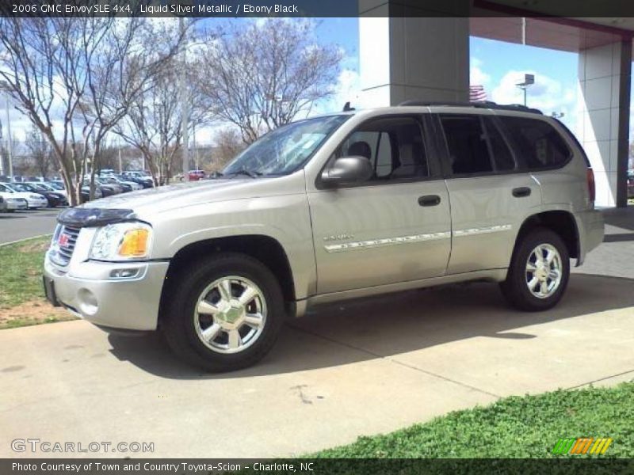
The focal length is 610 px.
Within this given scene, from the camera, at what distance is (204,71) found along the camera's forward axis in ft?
71.8

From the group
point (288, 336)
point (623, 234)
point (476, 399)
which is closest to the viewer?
point (476, 399)

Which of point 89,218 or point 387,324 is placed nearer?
point 89,218

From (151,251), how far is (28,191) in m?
35.2

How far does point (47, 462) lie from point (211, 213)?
1877 mm

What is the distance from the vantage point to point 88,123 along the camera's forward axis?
53.4 ft

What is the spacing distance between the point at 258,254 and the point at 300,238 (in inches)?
14.3

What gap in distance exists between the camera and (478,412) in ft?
11.6

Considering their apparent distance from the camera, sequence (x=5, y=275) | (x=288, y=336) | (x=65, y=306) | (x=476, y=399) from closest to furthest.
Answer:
(x=476, y=399) < (x=65, y=306) < (x=288, y=336) < (x=5, y=275)

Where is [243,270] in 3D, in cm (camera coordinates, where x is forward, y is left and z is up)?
(445, 53, -24)

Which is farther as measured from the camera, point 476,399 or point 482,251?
point 482,251

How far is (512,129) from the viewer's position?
5945 mm

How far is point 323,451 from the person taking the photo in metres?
3.14

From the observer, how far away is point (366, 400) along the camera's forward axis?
12.7ft

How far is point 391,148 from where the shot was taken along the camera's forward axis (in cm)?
537

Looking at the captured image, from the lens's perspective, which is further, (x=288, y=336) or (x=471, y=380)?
(x=288, y=336)

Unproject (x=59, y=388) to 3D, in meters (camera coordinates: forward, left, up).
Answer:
(4.25, 1.80, -1.05)

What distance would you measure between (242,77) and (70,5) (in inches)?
394

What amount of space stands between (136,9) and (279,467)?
11847 mm

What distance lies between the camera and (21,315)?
6371 mm

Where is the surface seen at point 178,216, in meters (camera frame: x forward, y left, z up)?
(4.21, 0.96, 0.15)

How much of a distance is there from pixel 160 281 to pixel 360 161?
5.61ft

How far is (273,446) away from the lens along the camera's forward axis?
3297 mm
